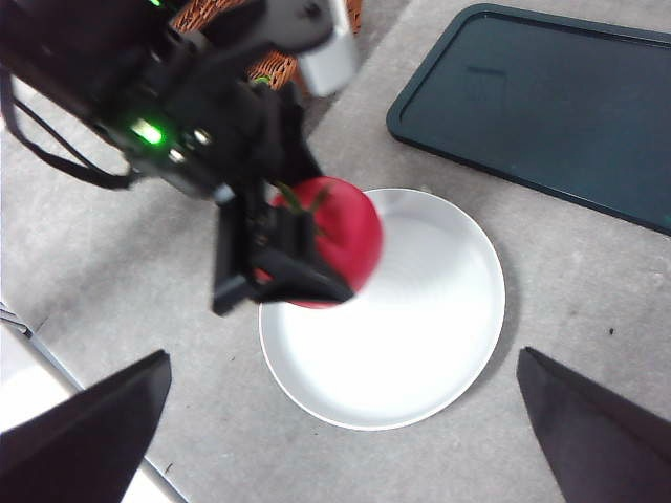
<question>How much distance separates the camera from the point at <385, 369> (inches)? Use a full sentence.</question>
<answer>The point at <385, 369> is at a depth of 13.3 in.</answer>
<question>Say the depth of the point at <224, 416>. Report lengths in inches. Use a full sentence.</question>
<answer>From the viewpoint of this photo, the point at <224, 416> is 14.6 in away.</answer>
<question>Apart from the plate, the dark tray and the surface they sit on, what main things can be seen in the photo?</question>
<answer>Red tomato, black robot gripper, brown wicker basket</answer>
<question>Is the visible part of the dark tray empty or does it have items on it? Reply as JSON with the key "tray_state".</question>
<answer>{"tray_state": "empty"}</answer>
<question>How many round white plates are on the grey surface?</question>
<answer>There is one round white plate.</answer>
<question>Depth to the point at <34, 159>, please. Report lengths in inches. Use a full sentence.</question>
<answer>The range from the camera to the point at <34, 159> is 24.7 in.</answer>
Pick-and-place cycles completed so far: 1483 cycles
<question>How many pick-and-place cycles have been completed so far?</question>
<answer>So far, 1483 cycles have been completed.</answer>
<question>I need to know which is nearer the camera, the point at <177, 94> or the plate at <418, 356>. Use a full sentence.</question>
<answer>Measured from the camera, the closer of the point at <177, 94> and the plate at <418, 356> is the point at <177, 94>.</answer>
